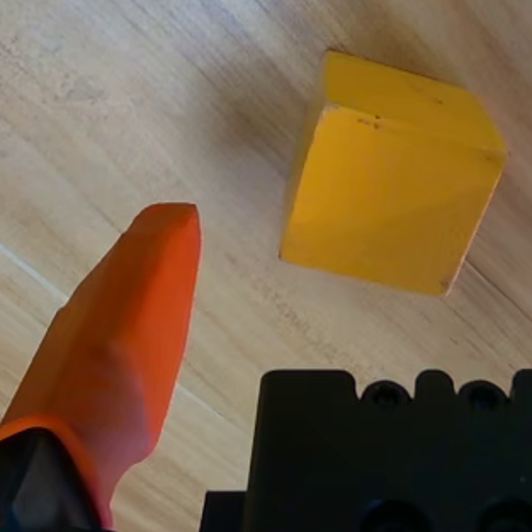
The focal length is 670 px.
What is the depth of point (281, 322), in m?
0.202
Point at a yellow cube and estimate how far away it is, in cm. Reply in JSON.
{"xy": [391, 172], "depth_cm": 13.7}
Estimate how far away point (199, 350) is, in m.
0.205
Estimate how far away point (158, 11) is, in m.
0.160
